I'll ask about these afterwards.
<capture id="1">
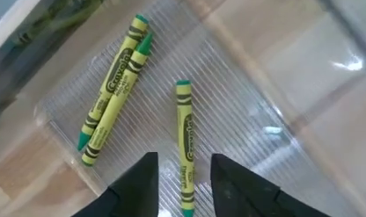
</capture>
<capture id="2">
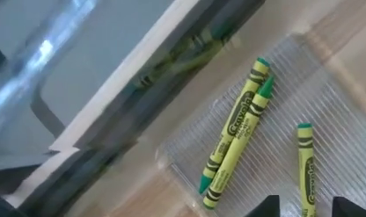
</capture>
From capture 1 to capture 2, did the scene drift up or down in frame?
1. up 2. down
2

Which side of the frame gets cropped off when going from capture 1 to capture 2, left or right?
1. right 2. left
1

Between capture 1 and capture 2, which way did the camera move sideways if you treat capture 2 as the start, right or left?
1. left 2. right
2

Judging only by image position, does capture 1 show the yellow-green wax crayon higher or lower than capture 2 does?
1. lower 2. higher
2

